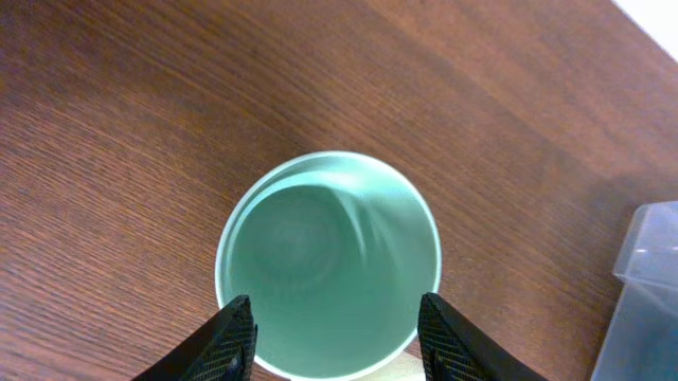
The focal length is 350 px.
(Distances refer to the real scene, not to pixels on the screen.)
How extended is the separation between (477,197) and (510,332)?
9.8cm

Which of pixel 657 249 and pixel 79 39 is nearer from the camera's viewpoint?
pixel 79 39

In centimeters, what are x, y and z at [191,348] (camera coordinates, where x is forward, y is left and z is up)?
(6.5, 2.8, -3.0)

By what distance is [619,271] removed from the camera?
0.268 metres

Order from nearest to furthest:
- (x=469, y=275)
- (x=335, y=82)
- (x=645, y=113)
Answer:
(x=335, y=82), (x=469, y=275), (x=645, y=113)

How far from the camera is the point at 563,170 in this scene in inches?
10.35

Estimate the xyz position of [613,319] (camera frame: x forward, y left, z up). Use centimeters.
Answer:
(26.0, -20.9, -9.8)

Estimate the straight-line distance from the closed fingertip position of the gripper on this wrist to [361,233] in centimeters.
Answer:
9.1

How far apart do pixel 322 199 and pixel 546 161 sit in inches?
7.06

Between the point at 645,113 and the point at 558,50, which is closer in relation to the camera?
the point at 558,50

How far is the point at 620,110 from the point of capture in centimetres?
28.8

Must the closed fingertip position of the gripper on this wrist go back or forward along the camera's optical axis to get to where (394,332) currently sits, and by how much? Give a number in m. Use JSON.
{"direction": "forward", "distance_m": 0.033}

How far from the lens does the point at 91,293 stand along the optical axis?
164 millimetres

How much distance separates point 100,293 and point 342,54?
7.30 inches

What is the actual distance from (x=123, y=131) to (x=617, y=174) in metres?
0.356

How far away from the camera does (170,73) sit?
0.597ft

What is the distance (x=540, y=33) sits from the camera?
10.48 inches

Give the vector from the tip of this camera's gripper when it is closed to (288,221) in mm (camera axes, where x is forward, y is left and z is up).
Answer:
(98, 28, 17)

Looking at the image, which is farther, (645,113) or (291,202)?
(645,113)

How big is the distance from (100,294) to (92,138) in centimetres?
7.7

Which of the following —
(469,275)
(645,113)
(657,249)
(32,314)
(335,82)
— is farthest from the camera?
(645,113)

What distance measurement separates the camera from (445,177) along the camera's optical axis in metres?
0.230

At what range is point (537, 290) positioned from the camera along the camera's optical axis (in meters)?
0.248

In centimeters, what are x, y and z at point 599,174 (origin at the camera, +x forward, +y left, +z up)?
(27.5, -20.9, 1.4)

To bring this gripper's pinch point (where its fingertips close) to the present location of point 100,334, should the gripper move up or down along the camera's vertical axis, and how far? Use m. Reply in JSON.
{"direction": "down", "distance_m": 0.036}

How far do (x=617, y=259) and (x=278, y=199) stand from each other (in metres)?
0.275

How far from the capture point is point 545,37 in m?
0.267
